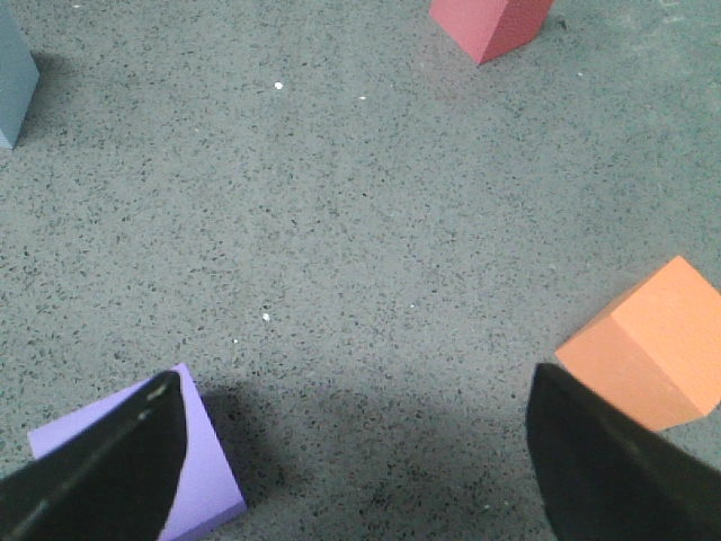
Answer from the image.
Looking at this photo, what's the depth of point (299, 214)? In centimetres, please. Maybe 33.8 cm.
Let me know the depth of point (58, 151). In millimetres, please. Looks like 332 mm.
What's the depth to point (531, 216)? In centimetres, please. 36.5 cm, roughly.
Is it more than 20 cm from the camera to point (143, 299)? Yes
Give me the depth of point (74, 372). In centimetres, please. Maybe 27.7 cm.
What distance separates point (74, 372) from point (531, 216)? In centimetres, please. 28.1 cm
